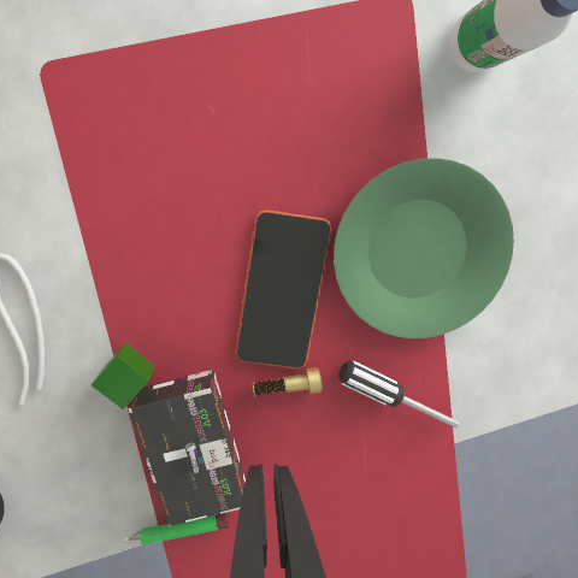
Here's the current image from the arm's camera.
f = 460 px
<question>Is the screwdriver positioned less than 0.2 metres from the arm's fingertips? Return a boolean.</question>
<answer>False</answer>
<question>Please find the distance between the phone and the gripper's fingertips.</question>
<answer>0.285 metres</answer>
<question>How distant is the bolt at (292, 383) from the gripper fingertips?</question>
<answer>0.289 metres</answer>
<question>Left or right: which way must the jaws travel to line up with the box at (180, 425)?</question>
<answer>Left</answer>
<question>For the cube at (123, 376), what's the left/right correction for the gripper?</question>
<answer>Left by 0.120 metres</answer>
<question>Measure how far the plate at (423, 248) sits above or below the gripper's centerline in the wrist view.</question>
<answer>Up by 0.031 metres</answer>
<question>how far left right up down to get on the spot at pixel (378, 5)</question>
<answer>Right by 0.105 metres, up by 0.240 metres</answer>
